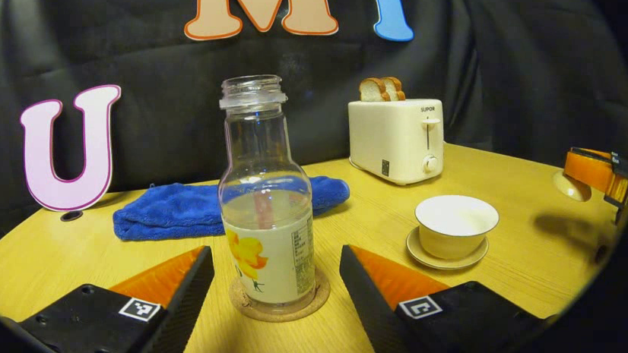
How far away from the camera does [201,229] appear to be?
0.306 meters

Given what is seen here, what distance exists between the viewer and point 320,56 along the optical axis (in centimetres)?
55.9

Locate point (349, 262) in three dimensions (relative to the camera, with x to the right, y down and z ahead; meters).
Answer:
(0.023, 0.060, 0.140)

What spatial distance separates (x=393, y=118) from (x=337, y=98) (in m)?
0.236

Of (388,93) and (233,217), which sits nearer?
(233,217)

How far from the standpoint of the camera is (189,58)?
43.4cm

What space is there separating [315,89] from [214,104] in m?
0.262

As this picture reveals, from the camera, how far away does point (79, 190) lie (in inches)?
14.37

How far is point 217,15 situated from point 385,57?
49.9 cm

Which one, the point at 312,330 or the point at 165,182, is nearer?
the point at 312,330

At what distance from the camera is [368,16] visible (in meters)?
0.559

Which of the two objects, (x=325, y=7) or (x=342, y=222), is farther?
(x=325, y=7)

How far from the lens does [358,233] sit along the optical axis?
0.321 m

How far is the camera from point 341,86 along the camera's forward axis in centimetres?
62.3

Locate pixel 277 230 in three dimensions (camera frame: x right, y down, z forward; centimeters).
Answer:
(-2.0, 3.5, 13.6)

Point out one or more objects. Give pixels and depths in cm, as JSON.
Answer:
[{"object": "white open teacup", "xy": [455, 225], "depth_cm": 22.8}, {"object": "cream two-slot toaster", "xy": [396, 140], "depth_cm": 45.6}, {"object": "round cork coaster", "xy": [279, 315], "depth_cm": 17.8}, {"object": "flower label", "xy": [271, 265], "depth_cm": 14.5}, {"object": "crumpled blue cloth", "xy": [185, 211], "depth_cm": 32.4}, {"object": "pale wooden desk", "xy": [475, 172], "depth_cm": 48.7}]

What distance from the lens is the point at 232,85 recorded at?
0.376 feet

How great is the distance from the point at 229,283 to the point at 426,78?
2.765 feet
